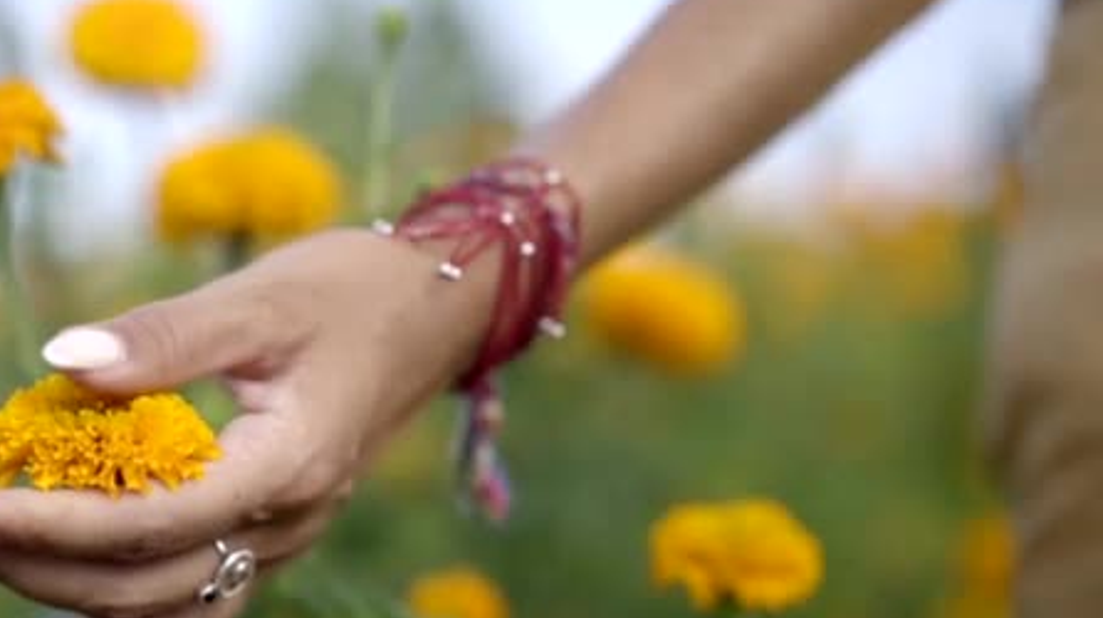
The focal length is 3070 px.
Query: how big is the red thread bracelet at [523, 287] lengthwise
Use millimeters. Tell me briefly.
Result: 113 millimeters end to end.
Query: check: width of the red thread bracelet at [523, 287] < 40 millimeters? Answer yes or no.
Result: No
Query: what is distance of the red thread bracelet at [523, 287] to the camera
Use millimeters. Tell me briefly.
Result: Somewhere near 964 millimeters.
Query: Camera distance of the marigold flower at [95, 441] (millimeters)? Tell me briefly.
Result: Close to 807 millimeters.
